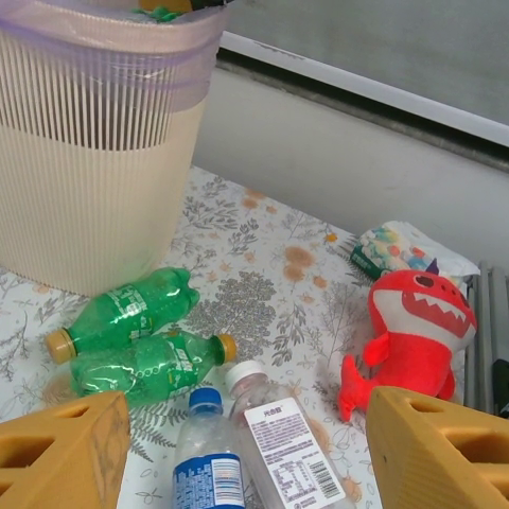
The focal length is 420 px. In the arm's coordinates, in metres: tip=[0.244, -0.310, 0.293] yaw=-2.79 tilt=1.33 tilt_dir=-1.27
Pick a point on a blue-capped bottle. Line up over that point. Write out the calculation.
Blue-capped bottle: at (207, 467)
Going straight down, the gripper lands: below the image
Error right in the image ≈ 0.016 m
Error up in the image ≈ 0.090 m
Image right, in the arm's axes = (cos(yaw), sin(yaw)) = (cos(-2.79), sin(-2.79)) = (-0.939, -0.344)
Image up, in the arm's axes = (-sin(yaw), cos(yaw)) = (0.344, -0.939)
Move = error right × image right + error up × image up = 0.016 × (-0.939, -0.344) + 0.090 × (0.344, -0.939) = (0.016, -0.090) m
New position = tip + move = (0.244, -0.310) + (0.016, -0.090) = (0.260, -0.400) m
Length of the move = √(0.016² + (-0.090)²) = 0.091 m
Already lined up (within 0.02 m)? 0.091 ≥ 0.02, so no
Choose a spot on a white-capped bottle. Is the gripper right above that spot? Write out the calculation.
White-capped bottle: at (281, 445)
Going straight down, the gripper lands: below the image
Error right in the image ≈ 0.080 m
Error up in the image ≈ 0.119 m
Image right, in the arm's axes = (cos(yaw), sin(yaw)) = (cos(-2.79), sin(-2.79)) = (-0.939, -0.344)
Image up, in the arm's axes = (-sin(yaw), cos(yaw)) = (0.344, -0.939)
Move = error right × image right + error up × image up = 0.080 × (-0.939, -0.344) + 0.119 × (0.344, -0.939) = (-0.034, -0.139) m
New position = tip + move = (0.244, -0.310) + (-0.034, -0.139) = (0.210, -0.449) m
Length of the move = √((-0.034)² + (-0.139)²) = 0.143 m
Lined up (within 0.02 m)? 0.143 ≥ 0.02, so no
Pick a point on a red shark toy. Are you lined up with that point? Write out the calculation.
Red shark toy: at (414, 329)
Going straight down, the gripper lands: below the image
Error right in the image ≈ 0.228 m
Error up in the image ≈ 0.246 m
Image right, in the arm's axes = (cos(yaw), sin(yaw)) = (cos(-2.79), sin(-2.79)) = (-0.939, -0.344)
Image up, in the arm's axes = (-sin(yaw), cos(yaw)) = (0.344, -0.939)
Move = error right × image right + error up × image up = 0.228 × (-0.939, -0.344) + 0.246 × (0.344, -0.939) = (-0.129, -0.309) m
New position = tip + move = (0.244, -0.310) + (-0.129, -0.309) = (0.115, -0.619) m
Length of the move = √((-0.129)² + (-0.309)²) = 0.335 m
Lined up (within 0.02 m)? 0.335 ≥ 0.02, so no
